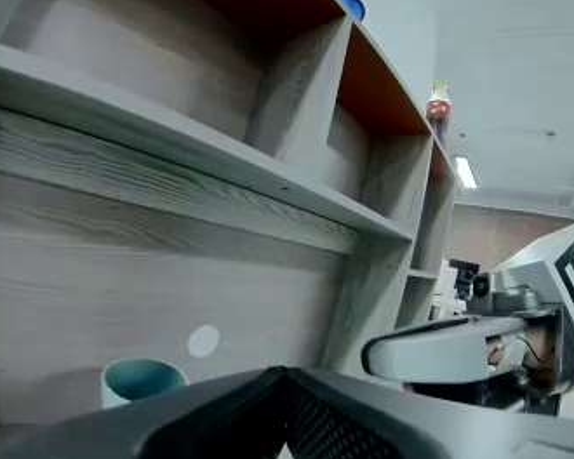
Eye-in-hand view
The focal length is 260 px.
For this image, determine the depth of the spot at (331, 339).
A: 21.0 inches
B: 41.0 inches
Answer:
A
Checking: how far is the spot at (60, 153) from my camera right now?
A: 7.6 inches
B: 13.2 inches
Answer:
A
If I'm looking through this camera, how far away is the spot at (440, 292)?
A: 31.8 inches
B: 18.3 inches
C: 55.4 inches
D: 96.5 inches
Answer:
D
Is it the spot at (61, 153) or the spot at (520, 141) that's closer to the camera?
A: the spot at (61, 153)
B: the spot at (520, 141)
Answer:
A
